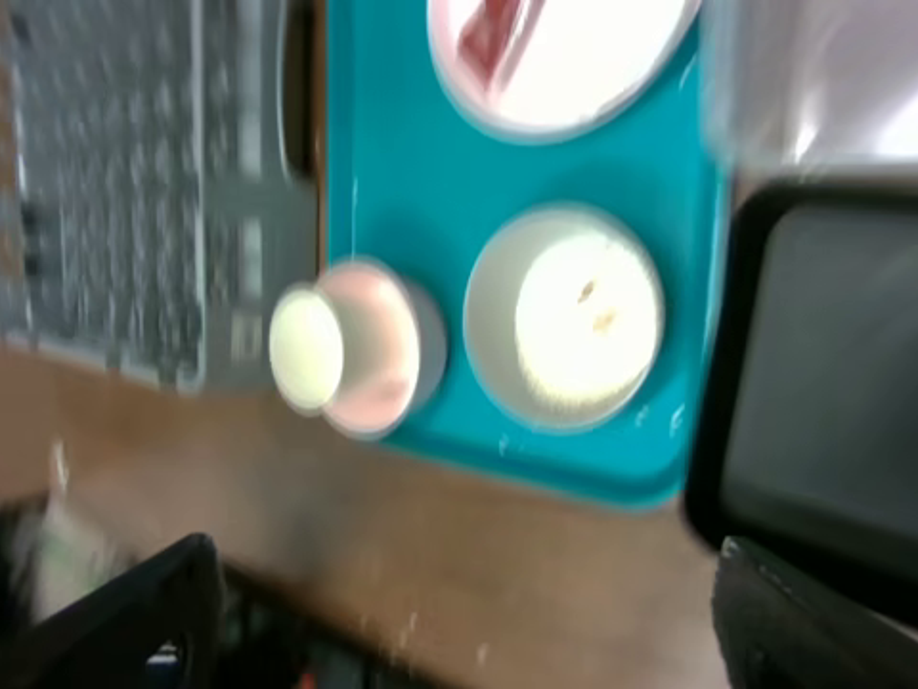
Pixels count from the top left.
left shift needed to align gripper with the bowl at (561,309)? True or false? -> false
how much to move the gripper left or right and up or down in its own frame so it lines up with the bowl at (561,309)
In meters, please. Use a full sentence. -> The sideways and vertical offset from the gripper's axis to the bowl at (561,309) is 0.057 m right and 0.069 m down.
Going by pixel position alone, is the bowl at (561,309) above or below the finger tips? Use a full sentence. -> The bowl at (561,309) appears above the finger tips in the image.
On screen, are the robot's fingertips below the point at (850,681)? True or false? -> False.
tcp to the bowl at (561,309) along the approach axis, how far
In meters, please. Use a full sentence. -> Ignoring sideways offset, the bowl at (561,309) is ahead of the fingertips along the gripper's axis by 0.285 m.
